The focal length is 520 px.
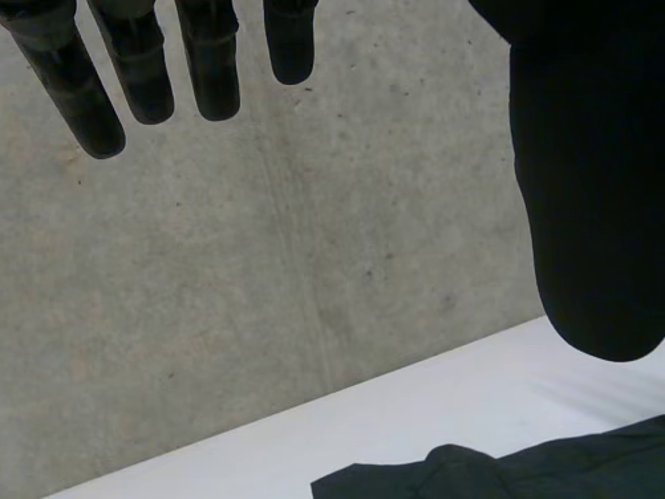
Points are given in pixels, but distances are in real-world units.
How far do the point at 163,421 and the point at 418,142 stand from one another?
0.531 metres

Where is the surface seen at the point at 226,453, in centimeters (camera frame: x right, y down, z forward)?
(-13.3, 25.5, 63.5)

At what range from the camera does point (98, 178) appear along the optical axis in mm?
642

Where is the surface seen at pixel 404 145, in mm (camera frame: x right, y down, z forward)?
(103, -151, 768)

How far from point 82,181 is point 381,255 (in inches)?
16.32

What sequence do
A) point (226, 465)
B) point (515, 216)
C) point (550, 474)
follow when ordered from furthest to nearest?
point (515, 216), point (226, 465), point (550, 474)

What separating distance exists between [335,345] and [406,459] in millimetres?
250

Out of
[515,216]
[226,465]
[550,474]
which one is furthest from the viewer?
[515,216]

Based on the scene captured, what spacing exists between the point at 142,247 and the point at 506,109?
57.3 centimetres

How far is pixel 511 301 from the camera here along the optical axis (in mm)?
838

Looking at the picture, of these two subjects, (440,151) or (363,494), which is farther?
(440,151)

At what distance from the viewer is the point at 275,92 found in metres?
0.706

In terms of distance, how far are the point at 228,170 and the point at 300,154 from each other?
0.101m

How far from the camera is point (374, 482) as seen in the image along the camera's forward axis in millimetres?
458

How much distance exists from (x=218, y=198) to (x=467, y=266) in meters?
0.390

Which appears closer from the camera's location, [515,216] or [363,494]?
[363,494]

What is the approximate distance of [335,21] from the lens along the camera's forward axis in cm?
72.7

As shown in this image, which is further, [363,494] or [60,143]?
[60,143]

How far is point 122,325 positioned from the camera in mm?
658

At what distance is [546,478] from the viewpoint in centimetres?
41.9

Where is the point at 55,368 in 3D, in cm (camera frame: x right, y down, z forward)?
(-35.1, 15.0, 63.4)

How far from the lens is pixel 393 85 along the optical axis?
2.486 feet

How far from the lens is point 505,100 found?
0.814m
